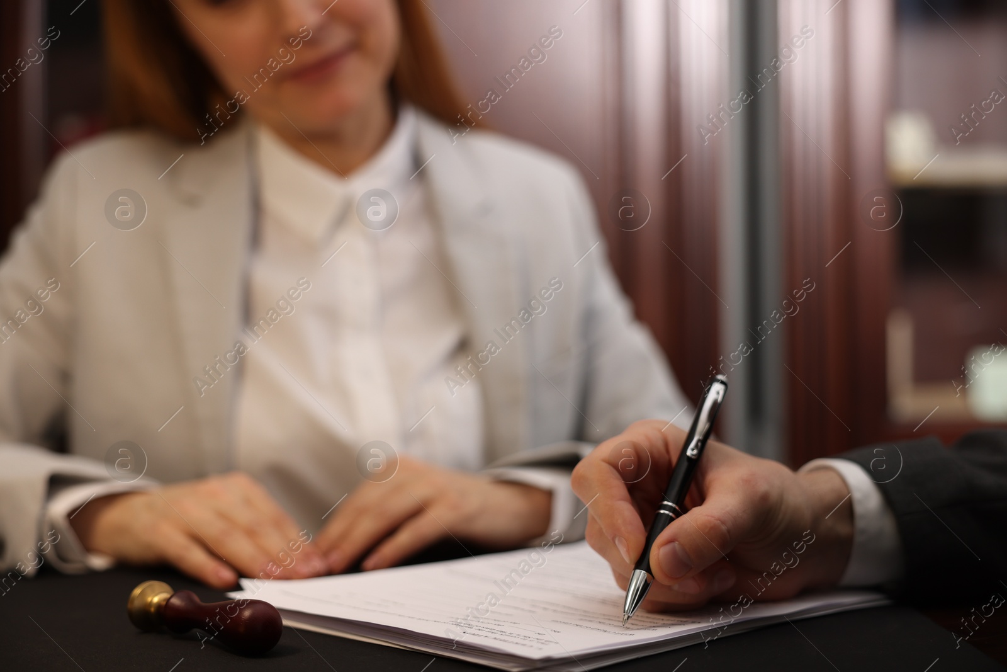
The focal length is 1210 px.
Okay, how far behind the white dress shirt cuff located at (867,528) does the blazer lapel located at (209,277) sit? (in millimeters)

Around 371 millimetres deeper.

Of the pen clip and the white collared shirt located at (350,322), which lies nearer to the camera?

The pen clip, I think.

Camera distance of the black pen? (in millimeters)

601 millimetres or so.

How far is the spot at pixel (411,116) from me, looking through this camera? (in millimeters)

Around 1167 millimetres.

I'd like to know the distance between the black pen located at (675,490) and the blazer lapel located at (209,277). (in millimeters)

Roughly 546 millimetres.

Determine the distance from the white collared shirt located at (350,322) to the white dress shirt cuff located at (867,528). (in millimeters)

It's about 546 millimetres.

